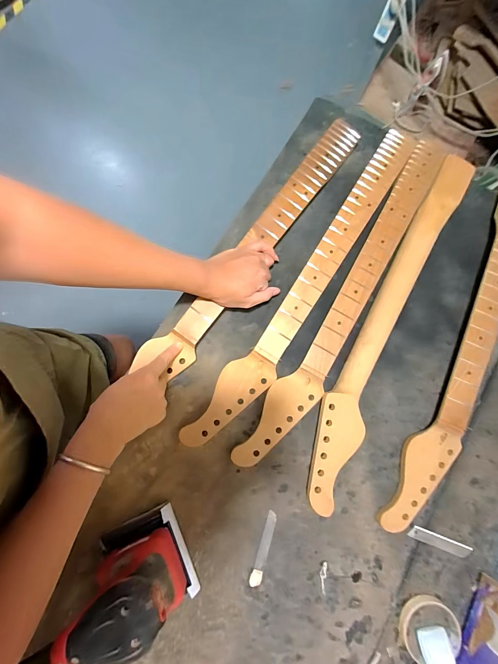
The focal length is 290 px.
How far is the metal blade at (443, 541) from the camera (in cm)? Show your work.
Edges: (409, 530), (470, 554)
Physical size ≈ 10.0 cm
Apparent size = sqrt((470 - 409)^2 + (554 - 530)^2) = 66 px
Distance from the camera = focal length * physical size / apparent size = 290 * 10.0 / 66 = 43.9 cm
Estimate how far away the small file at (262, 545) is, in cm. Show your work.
Edges: (274, 511), (251, 588)
Physical size ≈ 12.0 cm
Apparent size = sqrt((274 - 251)^2 + (588 - 511)^2) = 80 px
Distance from the camera = focal length * physical size / apparent size = 290 * 12.0 / 80 = 43.5 cm
